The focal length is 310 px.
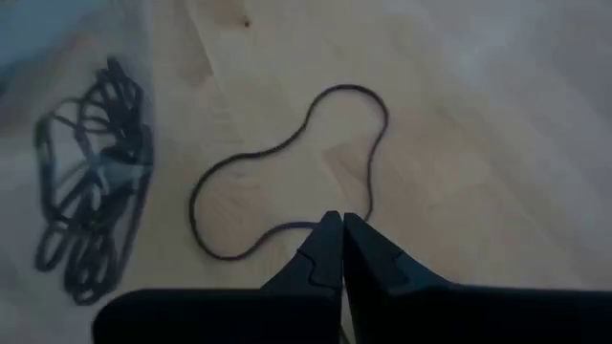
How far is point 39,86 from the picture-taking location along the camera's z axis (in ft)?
0.732

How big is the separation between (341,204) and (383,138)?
0.170 ft

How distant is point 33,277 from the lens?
0.163 meters

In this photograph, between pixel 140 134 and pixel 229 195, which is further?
pixel 140 134

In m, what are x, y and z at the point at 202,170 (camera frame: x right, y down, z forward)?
(-0.064, -0.002, 0.188)

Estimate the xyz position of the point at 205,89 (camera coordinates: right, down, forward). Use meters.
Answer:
(-0.072, -0.059, 0.216)

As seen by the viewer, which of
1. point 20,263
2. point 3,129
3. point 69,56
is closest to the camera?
point 20,263

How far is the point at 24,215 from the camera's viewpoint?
0.587ft

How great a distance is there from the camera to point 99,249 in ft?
0.552

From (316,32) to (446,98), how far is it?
0.108m

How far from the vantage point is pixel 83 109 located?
0.696 ft

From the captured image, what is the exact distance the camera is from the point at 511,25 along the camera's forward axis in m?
0.234

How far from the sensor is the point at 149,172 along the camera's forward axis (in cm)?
18.9

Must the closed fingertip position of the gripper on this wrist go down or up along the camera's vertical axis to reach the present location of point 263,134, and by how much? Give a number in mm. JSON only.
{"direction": "up", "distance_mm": 44}

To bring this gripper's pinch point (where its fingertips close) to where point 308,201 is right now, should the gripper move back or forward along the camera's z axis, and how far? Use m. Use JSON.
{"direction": "forward", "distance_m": 0.068}

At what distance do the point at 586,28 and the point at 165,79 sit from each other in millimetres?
312

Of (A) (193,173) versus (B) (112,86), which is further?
(B) (112,86)

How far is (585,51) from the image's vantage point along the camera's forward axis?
0.720ft

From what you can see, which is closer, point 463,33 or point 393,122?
point 393,122

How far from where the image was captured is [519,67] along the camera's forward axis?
0.215 meters

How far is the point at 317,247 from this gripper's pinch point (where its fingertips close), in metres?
0.034

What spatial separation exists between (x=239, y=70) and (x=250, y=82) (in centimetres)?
1.5

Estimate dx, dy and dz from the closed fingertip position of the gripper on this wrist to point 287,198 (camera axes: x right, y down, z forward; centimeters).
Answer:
(-2.3, -0.5, 6.9)

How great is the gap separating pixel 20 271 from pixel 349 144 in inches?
7.64

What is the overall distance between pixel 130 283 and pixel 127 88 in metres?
0.136

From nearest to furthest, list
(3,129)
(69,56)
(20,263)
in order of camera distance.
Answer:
(20,263) < (3,129) < (69,56)

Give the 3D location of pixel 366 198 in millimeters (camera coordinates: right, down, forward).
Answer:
(33, 14, 176)
